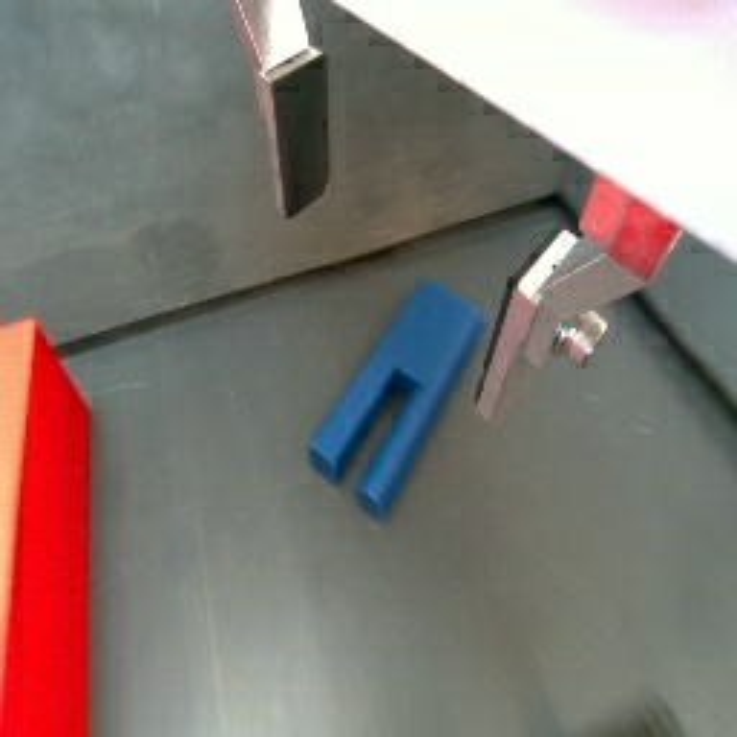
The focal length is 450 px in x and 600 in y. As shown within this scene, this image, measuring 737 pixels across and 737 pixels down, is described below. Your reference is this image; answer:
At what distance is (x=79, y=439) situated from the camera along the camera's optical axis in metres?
0.205

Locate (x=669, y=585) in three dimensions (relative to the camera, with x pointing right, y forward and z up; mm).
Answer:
(125, 181, -65)

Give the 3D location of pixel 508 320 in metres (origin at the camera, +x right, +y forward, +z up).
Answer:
(0.037, 0.112, 0.009)

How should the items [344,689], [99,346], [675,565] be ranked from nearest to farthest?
[344,689]
[675,565]
[99,346]

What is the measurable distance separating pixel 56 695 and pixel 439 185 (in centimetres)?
25.7

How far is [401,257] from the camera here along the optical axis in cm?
27.9

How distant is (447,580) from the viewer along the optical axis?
0.183 meters

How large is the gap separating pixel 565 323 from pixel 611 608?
118mm

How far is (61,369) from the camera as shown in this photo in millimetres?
202

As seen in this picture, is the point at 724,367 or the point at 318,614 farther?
the point at 724,367

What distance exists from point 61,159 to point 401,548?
0.222 metres

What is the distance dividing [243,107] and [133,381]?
12.5cm

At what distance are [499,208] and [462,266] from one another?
42 mm

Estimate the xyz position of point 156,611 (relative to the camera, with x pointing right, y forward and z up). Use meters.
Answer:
(-0.081, 0.178, -0.072)

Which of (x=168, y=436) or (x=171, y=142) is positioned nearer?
(x=168, y=436)

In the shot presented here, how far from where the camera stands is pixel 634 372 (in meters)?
0.234

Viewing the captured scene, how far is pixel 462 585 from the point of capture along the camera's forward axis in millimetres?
182

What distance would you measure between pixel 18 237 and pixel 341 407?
179 millimetres

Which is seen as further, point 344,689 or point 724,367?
point 724,367

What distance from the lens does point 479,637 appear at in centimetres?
17.2

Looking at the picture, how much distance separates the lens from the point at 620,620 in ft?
0.573

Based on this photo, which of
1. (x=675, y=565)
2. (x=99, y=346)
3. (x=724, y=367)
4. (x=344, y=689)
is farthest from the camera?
(x=99, y=346)

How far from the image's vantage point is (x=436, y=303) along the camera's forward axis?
23.8cm
